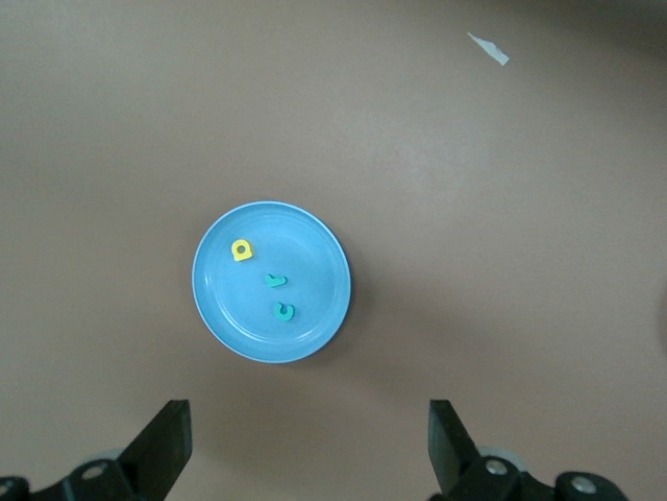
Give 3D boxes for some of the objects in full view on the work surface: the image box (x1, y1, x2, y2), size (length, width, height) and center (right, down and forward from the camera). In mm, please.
blue plate: [192, 201, 351, 363]; [193, 192, 22]; [-77, 40, 503] mm

